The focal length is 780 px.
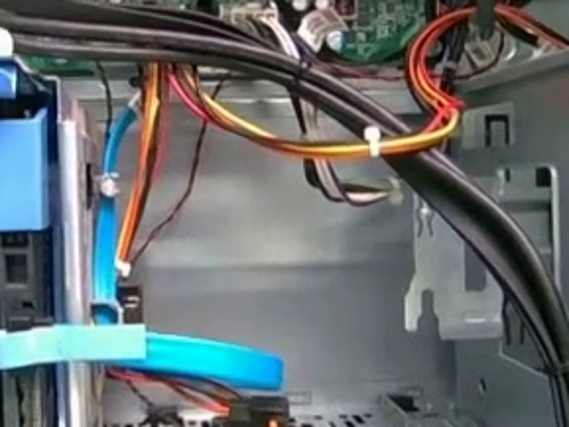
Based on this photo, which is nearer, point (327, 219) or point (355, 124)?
point (355, 124)

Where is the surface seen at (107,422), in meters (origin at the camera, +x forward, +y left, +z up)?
(0.324, 0.075, -0.088)

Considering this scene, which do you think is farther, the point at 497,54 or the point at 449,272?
the point at 497,54

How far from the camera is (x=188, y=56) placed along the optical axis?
0.852ft

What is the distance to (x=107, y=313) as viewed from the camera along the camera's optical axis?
0.248 m

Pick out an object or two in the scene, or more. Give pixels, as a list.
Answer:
- blue data cable (150,351)

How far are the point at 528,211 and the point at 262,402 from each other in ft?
0.415

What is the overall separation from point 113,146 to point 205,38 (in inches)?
1.92

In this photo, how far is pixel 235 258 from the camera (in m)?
0.346

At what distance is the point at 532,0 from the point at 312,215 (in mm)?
137

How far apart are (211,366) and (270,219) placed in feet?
0.565

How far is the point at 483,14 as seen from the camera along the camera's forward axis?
0.297 m

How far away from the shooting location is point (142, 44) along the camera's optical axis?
0.830 feet

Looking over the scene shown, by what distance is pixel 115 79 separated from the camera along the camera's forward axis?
1.067 feet

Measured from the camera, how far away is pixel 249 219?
346 millimetres

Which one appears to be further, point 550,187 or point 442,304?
point 442,304

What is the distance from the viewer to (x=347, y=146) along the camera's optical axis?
0.809 feet

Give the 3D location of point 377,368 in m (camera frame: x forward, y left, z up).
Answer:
(0.359, -0.040, -0.069)
